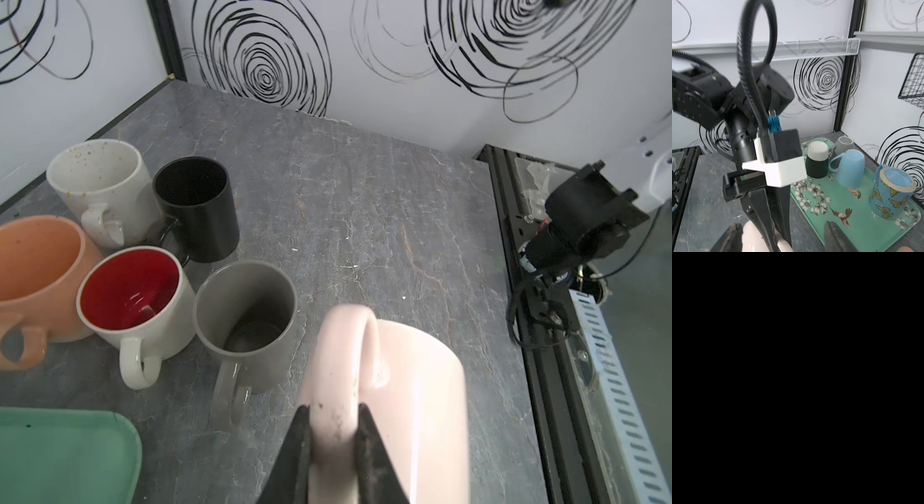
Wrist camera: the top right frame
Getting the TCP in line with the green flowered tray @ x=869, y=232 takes 23.1 cm right and 31.1 cm down.
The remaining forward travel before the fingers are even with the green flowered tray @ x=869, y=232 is 21.1 cm.
